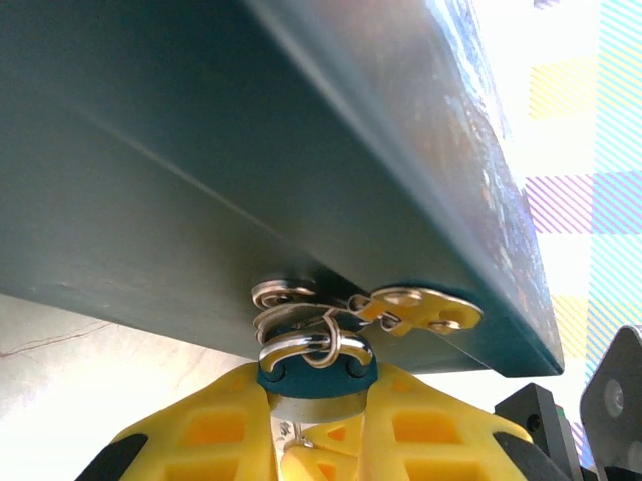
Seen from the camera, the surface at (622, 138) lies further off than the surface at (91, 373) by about 42cm.
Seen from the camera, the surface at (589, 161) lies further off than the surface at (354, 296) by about 48cm.
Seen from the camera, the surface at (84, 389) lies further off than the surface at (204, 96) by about 7cm.
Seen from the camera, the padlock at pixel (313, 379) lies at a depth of 8cm.
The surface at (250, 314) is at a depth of 10cm.
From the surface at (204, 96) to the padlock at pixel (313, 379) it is 6cm.
